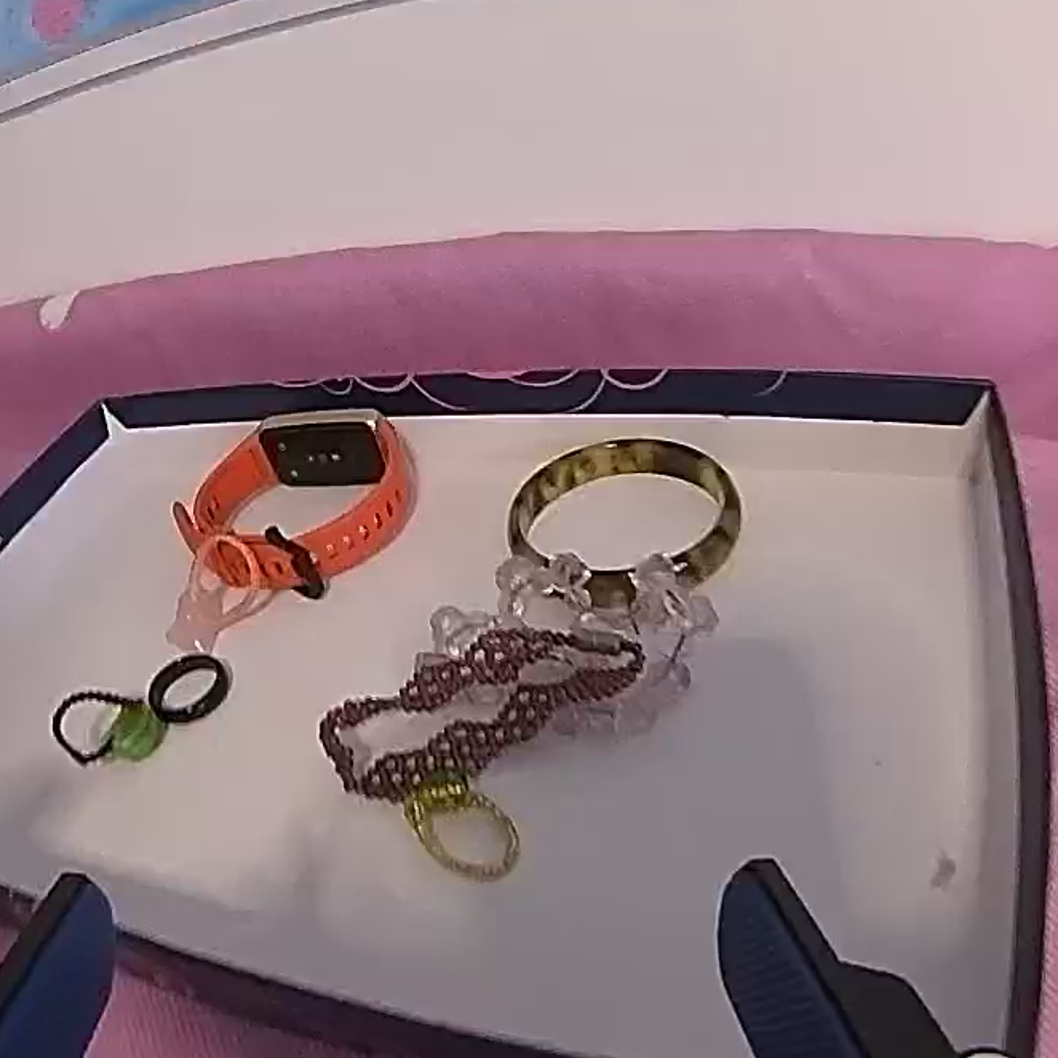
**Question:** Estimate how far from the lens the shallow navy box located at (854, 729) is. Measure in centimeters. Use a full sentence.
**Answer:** The shallow navy box located at (854, 729) sits 19.1 cm from the camera.

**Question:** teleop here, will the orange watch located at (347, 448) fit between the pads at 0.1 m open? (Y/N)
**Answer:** Y

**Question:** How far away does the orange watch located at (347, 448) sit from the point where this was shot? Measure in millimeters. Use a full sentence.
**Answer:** The distance from the camera to the orange watch located at (347, 448) is 294 mm.

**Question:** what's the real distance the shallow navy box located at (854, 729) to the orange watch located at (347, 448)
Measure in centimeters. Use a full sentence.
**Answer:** The actual distance between the shallow navy box located at (854, 729) and the orange watch located at (347, 448) is close to 17.1 cm.

